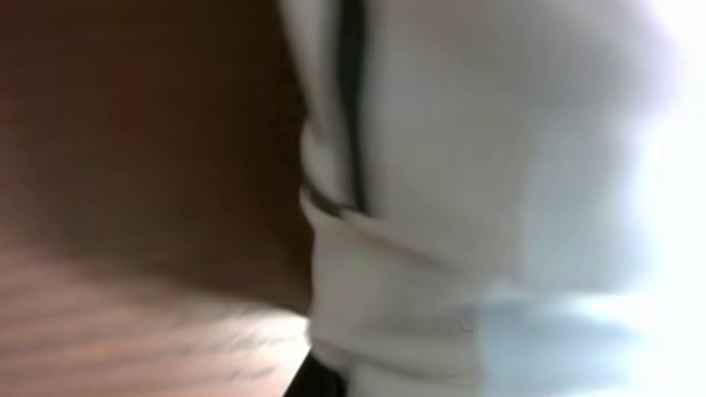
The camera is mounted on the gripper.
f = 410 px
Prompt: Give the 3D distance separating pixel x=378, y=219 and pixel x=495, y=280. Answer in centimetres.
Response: 3.5 cm

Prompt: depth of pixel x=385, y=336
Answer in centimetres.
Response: 10.3 cm

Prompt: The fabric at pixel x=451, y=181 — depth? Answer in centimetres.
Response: 9.1 cm

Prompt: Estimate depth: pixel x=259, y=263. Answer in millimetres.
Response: 95 mm

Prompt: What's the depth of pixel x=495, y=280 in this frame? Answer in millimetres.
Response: 102 mm

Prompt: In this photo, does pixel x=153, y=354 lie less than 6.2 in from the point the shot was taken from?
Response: yes

